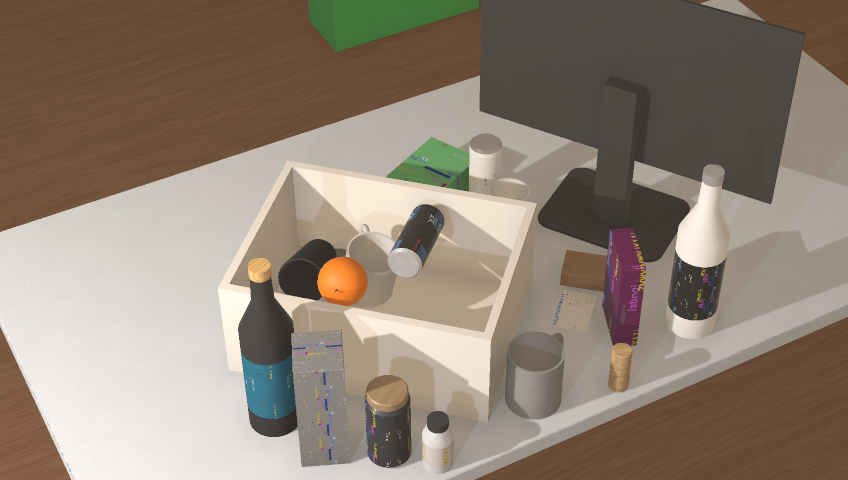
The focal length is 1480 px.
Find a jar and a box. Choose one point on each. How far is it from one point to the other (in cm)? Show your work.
Jar: pixel (388, 421), depth: about 201.2 cm
Box: pixel (320, 397), depth: about 199.4 cm
Difference across the image: about 9.7 cm
Depth difference = 201.2 - 199.4 = 1.8 cm
Total distance = sqrt(difference across the image^2 + depth difference^2) = sqrt(9.7^2 + 1.8^2) = 9.9 cm
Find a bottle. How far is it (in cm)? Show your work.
Position in the image: (267, 356)
Edge pixels: (240, 348), (291, 346)
Size in pixels = sqrt((291 - 240)^2 + (348 - 346)^2) = 51 px
Actual size: about 7.0 cm
Depth = focal length * actual size / size in pixels = 1480 * 7.0 / 51 = 203.1 cm
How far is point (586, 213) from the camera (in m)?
2.48
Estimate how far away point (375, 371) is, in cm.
214.0
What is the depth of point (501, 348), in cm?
214.9
